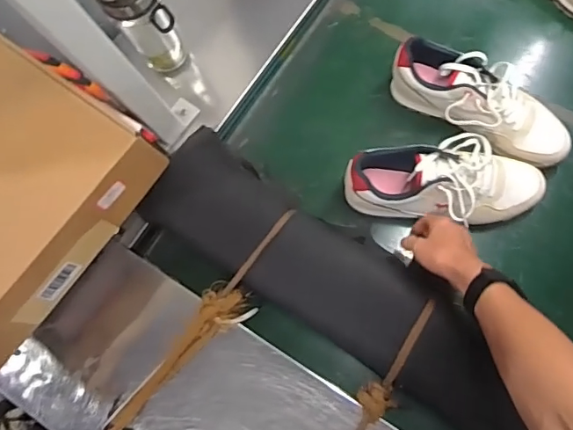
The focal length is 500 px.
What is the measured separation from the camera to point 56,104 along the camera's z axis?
615 millimetres

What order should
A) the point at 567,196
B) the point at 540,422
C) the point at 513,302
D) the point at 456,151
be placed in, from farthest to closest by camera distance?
the point at 567,196 → the point at 456,151 → the point at 513,302 → the point at 540,422

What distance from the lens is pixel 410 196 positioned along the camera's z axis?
67.4 cm

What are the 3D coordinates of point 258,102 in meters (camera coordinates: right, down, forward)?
(-0.042, -0.189, 0.843)

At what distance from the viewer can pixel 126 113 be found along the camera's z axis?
2.325ft

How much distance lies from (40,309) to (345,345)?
1.288ft

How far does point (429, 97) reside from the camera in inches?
28.31

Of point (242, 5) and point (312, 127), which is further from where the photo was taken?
point (242, 5)

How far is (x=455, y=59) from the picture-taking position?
712 mm

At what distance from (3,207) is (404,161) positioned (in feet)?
1.58

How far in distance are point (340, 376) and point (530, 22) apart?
676 mm

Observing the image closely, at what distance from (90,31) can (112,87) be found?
0.284 feet

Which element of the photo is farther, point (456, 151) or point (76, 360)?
point (76, 360)

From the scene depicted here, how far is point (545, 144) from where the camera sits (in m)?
0.68

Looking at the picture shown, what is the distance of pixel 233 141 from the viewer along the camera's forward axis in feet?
2.75

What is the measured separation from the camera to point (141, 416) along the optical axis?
704 millimetres

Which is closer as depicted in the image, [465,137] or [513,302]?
[513,302]

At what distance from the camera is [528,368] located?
0.43m

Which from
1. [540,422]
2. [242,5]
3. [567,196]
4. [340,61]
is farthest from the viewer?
[242,5]

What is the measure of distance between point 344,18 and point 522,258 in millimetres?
505

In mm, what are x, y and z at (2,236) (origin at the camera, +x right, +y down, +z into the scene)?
(-306, 22, 603)

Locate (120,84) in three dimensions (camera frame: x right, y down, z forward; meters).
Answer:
(-0.199, -0.162, 0.647)

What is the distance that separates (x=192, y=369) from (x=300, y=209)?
27.0 cm
